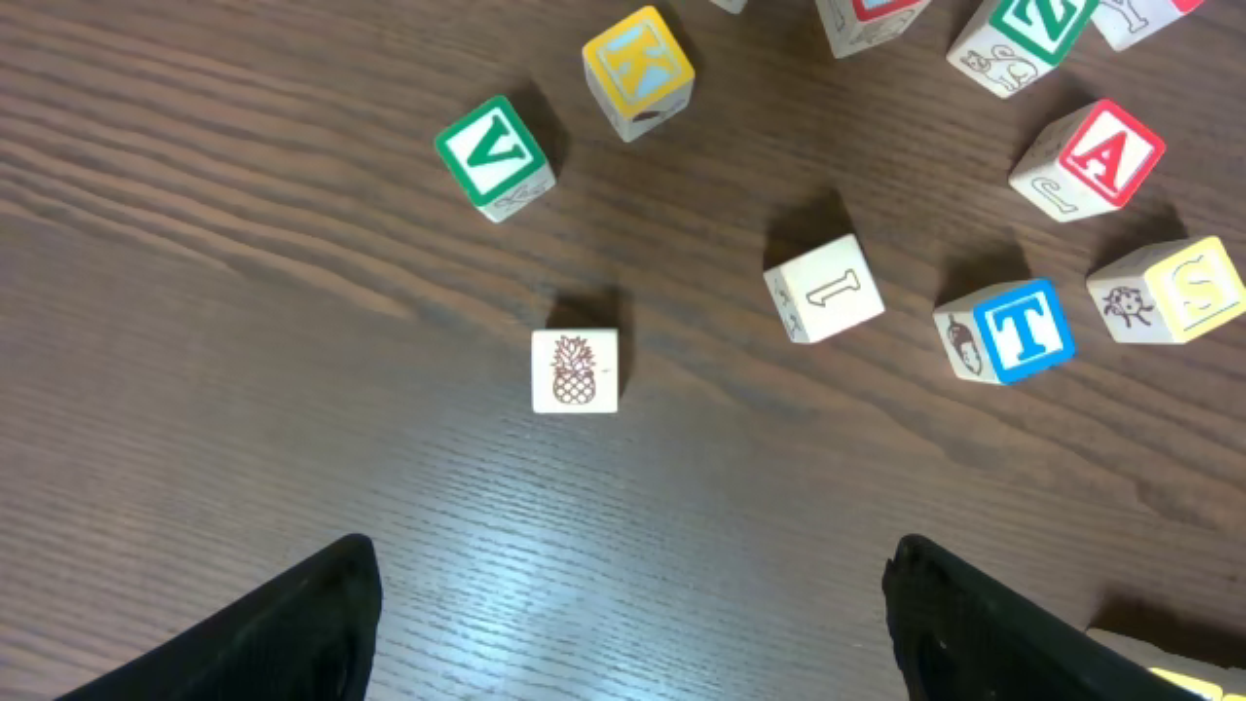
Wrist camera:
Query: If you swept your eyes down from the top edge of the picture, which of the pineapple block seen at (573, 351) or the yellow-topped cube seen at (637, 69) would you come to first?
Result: the yellow-topped cube
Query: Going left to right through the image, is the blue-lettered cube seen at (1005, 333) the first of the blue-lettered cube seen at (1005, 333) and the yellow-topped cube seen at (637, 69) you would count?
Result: no
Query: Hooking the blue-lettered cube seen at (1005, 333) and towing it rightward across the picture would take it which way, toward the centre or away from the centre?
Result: away from the centre
